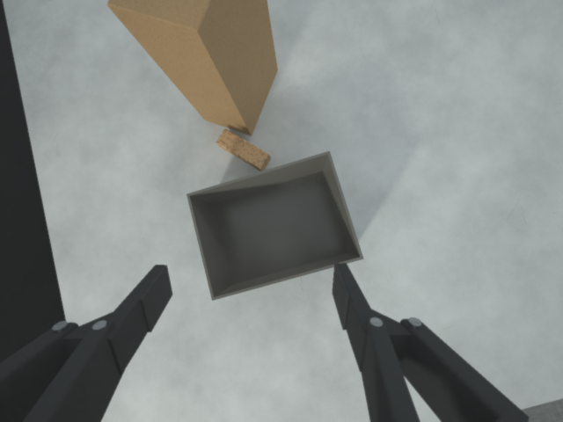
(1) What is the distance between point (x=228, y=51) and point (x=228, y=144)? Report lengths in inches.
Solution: About 4 inches.
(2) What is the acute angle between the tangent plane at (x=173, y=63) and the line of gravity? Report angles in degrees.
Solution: About 0°.
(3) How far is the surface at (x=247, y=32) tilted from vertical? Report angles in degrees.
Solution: About 0°.
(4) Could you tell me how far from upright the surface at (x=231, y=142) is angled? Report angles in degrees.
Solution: About 90°.
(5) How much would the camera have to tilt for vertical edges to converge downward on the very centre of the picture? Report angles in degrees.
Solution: About 7°.
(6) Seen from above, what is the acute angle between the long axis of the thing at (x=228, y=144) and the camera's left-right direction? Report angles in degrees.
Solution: About 32°.
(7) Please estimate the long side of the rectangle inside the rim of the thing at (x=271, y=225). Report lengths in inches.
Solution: About 5 inches.
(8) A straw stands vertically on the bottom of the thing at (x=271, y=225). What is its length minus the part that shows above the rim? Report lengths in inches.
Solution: About 2 inches.
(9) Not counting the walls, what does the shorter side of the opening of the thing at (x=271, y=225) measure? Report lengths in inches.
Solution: About 3 inches.
